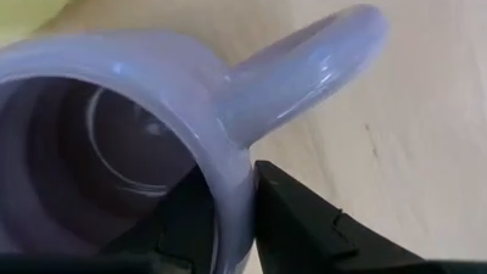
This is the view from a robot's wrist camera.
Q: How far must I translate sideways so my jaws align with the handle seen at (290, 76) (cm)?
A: Roughly 1.3cm right for the handle seen at (290, 76).
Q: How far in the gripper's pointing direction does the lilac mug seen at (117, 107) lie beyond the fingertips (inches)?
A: 2.0in along the approach axis.
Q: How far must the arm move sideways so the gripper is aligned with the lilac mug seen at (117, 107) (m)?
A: Just about 0.043m left.
